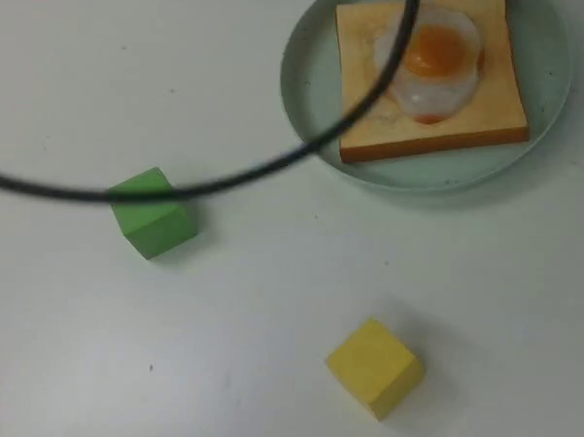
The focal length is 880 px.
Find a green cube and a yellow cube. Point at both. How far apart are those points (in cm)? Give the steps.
Green cube: pixel (155, 223), depth ≈ 51.3 cm
Yellow cube: pixel (376, 366), depth ≈ 45.6 cm
Offset across the image ≈ 15.1 cm
Depth offset = 51.3 − 45.6 = 5.7 cm
Straight-line distance = √(offset across the image² + depth offset²) = √(15.1² + 5.7²) = 16.1 cm
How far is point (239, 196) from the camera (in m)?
0.552
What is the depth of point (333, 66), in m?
0.587
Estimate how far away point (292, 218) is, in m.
0.541
